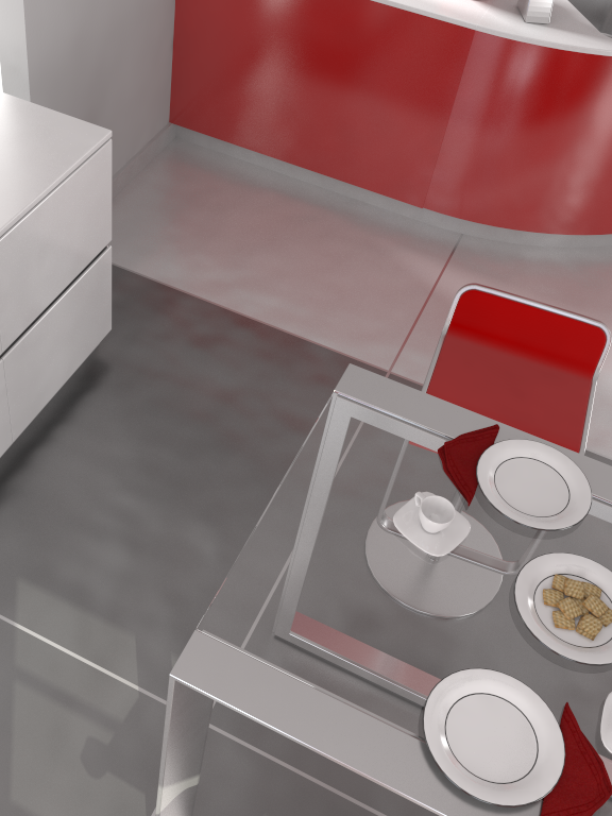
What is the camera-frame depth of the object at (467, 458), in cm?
181.6
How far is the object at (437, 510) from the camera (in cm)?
168.0
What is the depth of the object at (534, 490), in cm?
177.5
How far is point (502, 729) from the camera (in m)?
1.428
